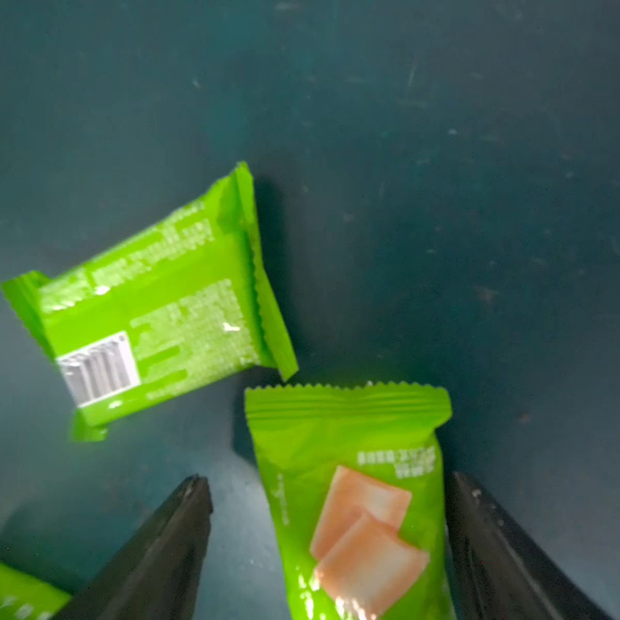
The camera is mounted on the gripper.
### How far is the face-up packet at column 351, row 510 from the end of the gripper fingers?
1.7 cm

